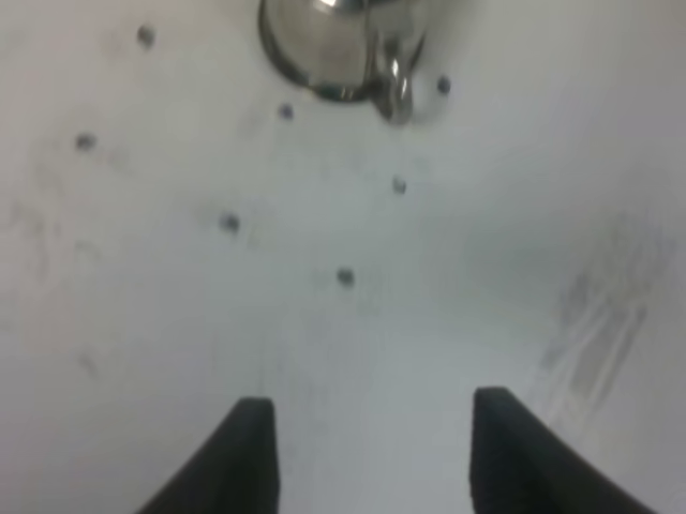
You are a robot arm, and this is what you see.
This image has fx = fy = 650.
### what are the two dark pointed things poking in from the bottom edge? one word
Fingers

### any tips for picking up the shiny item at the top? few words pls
Grip gently, smooth surface may slip

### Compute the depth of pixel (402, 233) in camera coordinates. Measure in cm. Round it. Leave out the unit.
37

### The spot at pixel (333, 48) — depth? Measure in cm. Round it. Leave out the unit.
36

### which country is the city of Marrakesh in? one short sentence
Marrakesh is in Morocco.

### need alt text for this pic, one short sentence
A shiny rounded metal object sits at the top of a scuffed pale surface dotted with small dark spots.

